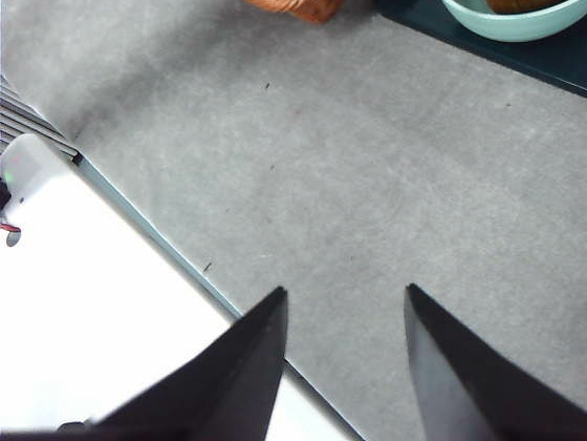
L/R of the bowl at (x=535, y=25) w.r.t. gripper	Right.
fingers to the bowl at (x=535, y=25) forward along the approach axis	19 cm.
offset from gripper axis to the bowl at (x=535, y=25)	Right: 11 cm; up: 6 cm.
